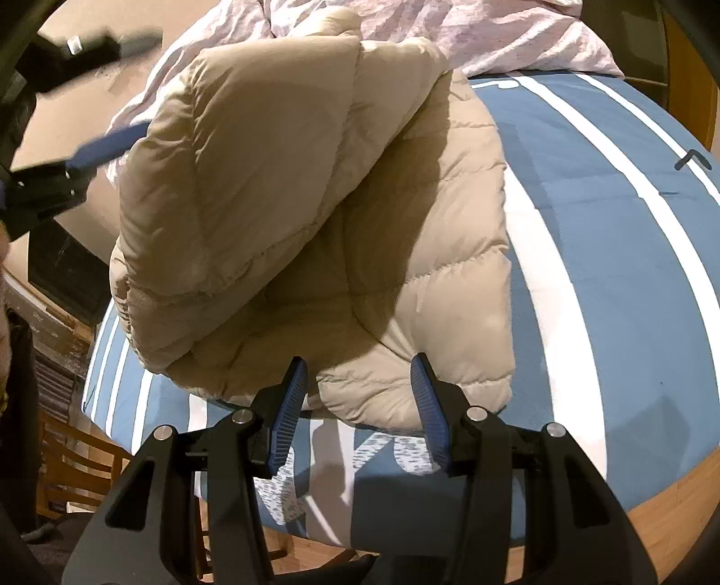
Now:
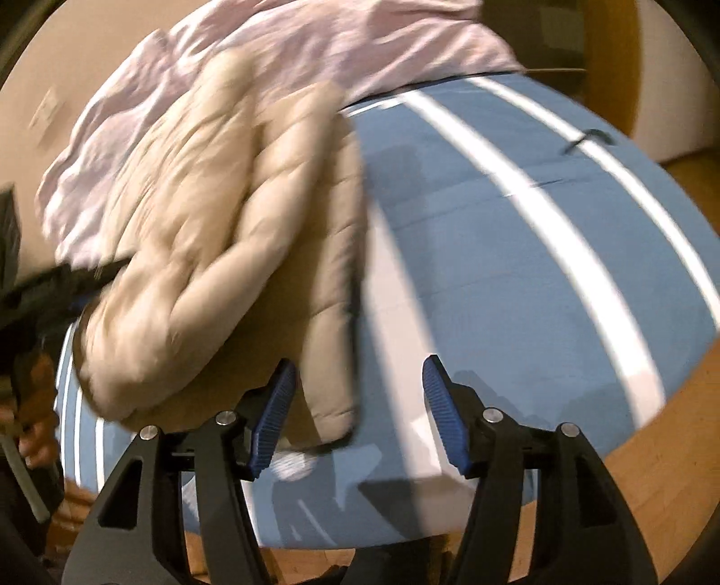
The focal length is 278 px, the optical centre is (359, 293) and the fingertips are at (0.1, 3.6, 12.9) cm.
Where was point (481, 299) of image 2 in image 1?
[624, 292]
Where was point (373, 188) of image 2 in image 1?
[507, 159]
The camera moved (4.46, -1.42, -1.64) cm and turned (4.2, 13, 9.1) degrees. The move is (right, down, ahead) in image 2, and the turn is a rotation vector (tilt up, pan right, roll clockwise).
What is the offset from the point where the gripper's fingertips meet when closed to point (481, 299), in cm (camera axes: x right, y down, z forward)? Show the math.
Same point in image 1: (624, 292)
Lens distortion: too large to triangulate
Depth: about 13.9 cm
Right of the camera: about 6.6 cm
Down from the camera: about 0.3 cm
Offset = (right, down, depth) - fingertips = (6.6, 0.3, 13.9) - (0.1, 3.6, 12.9) = (6.5, -3.3, 1.0) cm
Between the fingers? no
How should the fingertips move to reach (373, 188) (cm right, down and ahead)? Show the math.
Same point in image 1: (507, 159)
Lens distortion: too large to triangulate
Depth: about 21.9 cm
Right of the camera: about 1.2 cm
Down from the camera: about -8.7 cm
Offset = (right, down, depth) - fingertips = (1.2, -8.7, 21.9) - (0.1, 3.6, 12.9) = (1.1, -12.3, 9.0) cm
Between the fingers? no
